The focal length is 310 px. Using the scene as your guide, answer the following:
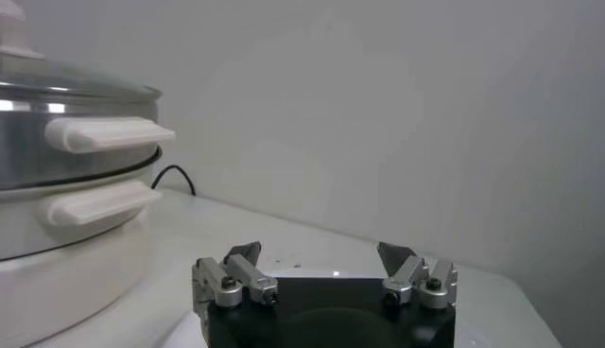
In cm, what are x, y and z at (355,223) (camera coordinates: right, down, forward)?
(9.4, 9.1, 58.3)

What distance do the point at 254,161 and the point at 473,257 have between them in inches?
17.20

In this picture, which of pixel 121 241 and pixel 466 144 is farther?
pixel 466 144

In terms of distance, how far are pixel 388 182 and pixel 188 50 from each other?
0.461 meters

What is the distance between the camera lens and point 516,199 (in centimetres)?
50.3

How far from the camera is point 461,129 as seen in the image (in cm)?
50.2

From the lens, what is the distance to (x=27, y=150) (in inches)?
8.50

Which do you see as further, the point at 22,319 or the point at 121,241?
the point at 121,241

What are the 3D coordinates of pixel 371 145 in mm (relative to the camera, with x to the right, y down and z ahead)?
(115, -53, 546)

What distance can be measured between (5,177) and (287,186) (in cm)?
42.9

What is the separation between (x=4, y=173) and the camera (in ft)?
0.691

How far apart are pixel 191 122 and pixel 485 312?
60.1 cm

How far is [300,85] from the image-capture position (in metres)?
0.558

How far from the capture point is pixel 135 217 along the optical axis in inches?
13.02

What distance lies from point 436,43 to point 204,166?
0.485 metres

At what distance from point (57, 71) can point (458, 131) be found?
0.520m

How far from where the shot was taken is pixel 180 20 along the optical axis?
598mm

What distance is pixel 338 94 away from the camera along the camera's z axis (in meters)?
0.542

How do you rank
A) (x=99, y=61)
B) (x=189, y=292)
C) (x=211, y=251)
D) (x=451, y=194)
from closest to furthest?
1. (x=189, y=292)
2. (x=211, y=251)
3. (x=451, y=194)
4. (x=99, y=61)

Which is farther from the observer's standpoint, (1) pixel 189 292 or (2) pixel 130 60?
(2) pixel 130 60

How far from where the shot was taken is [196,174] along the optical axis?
654 mm

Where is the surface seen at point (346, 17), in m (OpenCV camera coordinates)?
(0.067, -0.262, 0.513)

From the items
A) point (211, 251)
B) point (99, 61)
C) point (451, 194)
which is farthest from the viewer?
point (99, 61)
